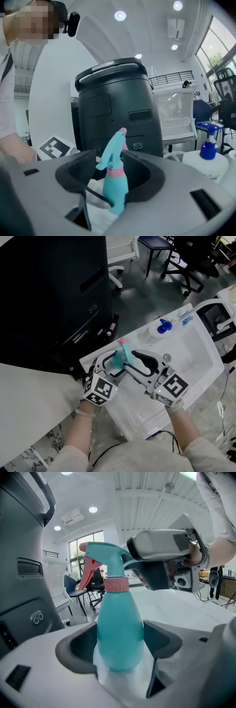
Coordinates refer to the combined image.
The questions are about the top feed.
> Estimate the distance between the camera and the spot at (82, 136). (in millimetres)
About 430mm from the camera.
> Compute the norm of the vector from the large dark machine @ (114, 104) to the spot at (133, 103). (in millimetres)
The distance is about 105mm.
> Work out how far the large dark machine @ (114, 104) is from the camera's viewpoint. (in millimetres)
About 367mm.
> For this image, determine the depth of the spot at (133, 103). (in millimetres)
It's about 357mm away.
> ok so the spot at (80, 120) and the spot at (103, 105), which one is further away from the camera in this shot
It would be the spot at (80, 120).
> depth of the spot at (138, 128)
(in millimetres)
I'd say 353mm.
> How far does the camera sit from the spot at (65, 59), in millimetres?
About 321mm.
